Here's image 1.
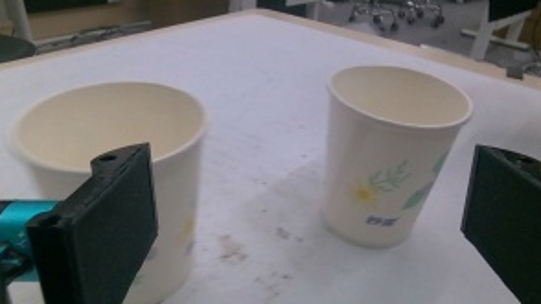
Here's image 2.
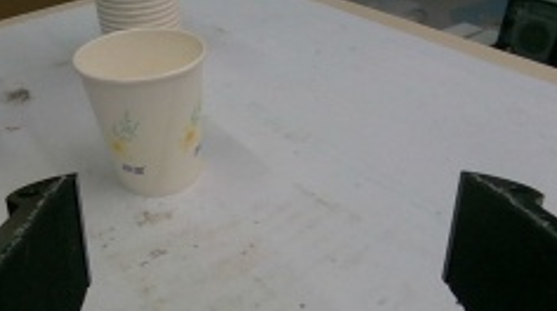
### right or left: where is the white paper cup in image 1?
right

